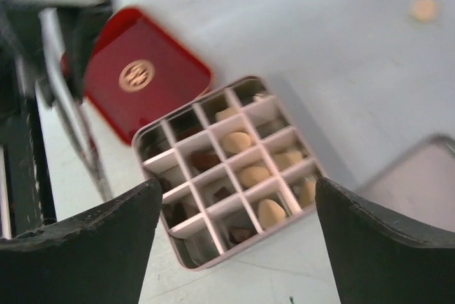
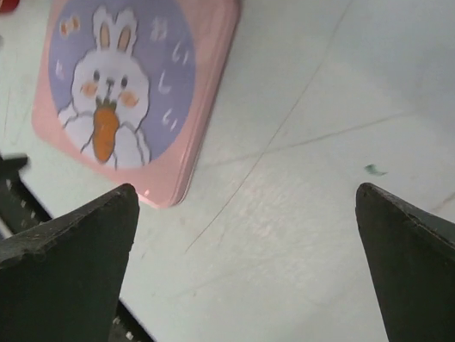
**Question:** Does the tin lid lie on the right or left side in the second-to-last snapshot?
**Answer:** left

